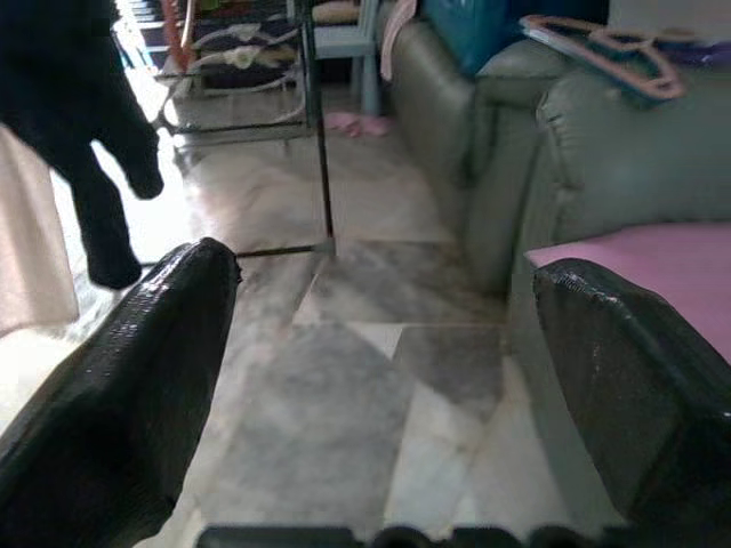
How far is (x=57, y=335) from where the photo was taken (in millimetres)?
1065

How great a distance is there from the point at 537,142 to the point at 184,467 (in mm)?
786

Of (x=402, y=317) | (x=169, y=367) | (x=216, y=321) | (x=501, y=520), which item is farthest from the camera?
(x=402, y=317)

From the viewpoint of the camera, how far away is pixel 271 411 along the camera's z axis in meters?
0.902

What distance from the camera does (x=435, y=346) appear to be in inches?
39.77

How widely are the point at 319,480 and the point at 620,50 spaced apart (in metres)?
0.820

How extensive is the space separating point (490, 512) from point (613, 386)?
31.97 inches

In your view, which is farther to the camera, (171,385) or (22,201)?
(22,201)

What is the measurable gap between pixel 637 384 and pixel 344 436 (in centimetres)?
85.3

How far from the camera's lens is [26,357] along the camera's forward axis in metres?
1.020

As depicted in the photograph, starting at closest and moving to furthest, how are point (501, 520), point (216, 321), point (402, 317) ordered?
point (216, 321) → point (501, 520) → point (402, 317)

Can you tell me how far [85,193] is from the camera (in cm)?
55.1

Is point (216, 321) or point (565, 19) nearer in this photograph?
point (216, 321)

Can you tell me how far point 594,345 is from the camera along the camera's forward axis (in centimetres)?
7.7

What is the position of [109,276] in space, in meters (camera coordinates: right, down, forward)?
(-0.314, 0.009, 0.565)

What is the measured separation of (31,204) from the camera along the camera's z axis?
0.838m

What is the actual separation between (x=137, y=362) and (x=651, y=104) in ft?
2.163

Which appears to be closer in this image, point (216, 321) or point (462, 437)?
point (216, 321)

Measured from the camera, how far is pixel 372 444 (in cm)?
85.2

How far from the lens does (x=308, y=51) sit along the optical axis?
1.002 meters

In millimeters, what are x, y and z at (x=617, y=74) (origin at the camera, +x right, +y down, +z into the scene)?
(325, -252, 596)

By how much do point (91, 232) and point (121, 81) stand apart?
0.189m

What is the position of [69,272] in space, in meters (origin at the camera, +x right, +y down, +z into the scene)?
(-0.595, 0.005, 0.926)
